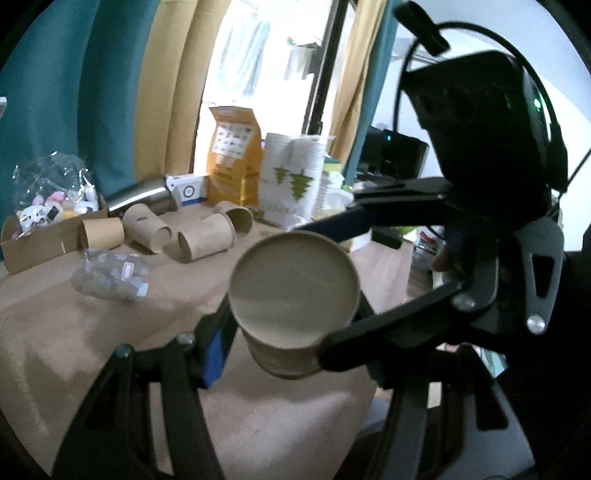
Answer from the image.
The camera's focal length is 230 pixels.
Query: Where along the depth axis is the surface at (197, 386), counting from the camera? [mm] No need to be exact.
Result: 62 mm
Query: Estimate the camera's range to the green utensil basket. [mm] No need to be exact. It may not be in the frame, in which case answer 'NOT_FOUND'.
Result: NOT_FOUND
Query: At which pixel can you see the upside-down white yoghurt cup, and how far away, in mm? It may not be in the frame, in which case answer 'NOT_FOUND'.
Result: NOT_FOUND
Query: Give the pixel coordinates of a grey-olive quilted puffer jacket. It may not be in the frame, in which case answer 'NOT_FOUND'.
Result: NOT_FOUND
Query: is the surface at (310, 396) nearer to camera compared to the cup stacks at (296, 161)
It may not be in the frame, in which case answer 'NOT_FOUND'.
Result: yes
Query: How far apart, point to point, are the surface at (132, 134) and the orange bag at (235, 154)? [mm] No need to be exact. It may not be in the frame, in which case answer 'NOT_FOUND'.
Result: 245 mm
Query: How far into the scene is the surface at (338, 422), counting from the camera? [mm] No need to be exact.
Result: 170 mm
